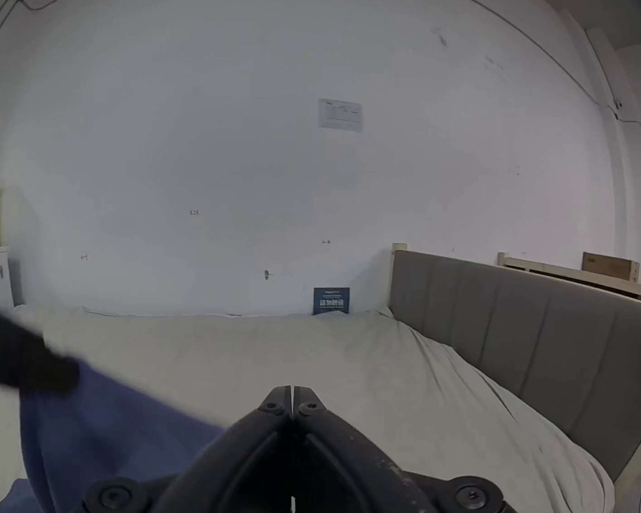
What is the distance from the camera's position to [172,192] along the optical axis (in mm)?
1038

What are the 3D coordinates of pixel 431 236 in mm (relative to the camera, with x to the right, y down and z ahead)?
(598, -112, 1319)

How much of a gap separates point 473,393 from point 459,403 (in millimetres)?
50

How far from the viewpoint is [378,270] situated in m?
1.270

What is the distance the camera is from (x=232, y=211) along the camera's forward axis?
1.106 m

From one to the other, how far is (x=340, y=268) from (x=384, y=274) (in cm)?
23.6

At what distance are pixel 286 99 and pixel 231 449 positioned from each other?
52.82 inches

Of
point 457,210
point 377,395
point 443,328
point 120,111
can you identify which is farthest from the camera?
point 457,210

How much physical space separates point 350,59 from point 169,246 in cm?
134.9

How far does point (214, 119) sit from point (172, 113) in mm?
230

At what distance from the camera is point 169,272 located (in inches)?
41.75

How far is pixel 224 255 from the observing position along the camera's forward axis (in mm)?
1112

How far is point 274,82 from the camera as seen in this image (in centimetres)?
108.8

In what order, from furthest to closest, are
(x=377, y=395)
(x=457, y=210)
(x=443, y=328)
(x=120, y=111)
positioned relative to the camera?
(x=457, y=210) → (x=120, y=111) → (x=443, y=328) → (x=377, y=395)

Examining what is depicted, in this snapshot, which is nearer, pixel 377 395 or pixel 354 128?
pixel 377 395

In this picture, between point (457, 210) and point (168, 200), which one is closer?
point (168, 200)

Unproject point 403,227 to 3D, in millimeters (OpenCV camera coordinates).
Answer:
(422, -149, 1279)

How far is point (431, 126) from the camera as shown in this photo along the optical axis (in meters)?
1.272

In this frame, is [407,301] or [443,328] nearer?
[443,328]

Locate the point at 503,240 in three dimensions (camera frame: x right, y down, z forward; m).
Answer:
(1.214, -0.127, 1.442)

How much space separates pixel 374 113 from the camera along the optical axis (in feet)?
3.943

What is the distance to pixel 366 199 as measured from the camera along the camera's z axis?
1.229 m

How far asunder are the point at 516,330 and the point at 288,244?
0.946 metres
